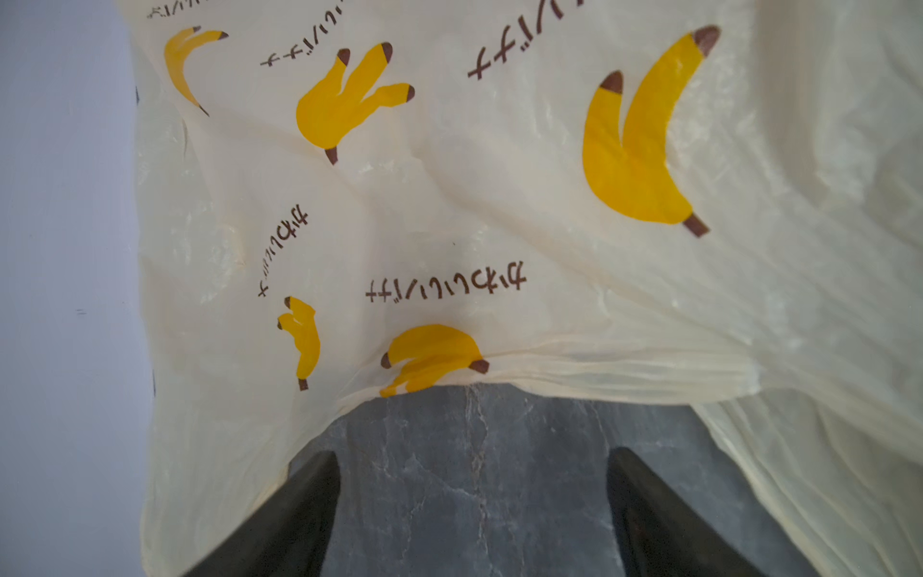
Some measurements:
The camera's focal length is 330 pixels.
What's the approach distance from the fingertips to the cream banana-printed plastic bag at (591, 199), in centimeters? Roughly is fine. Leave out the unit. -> 6
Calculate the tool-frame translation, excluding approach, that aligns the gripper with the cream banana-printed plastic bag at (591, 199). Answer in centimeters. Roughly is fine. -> right: 5 and up: 6
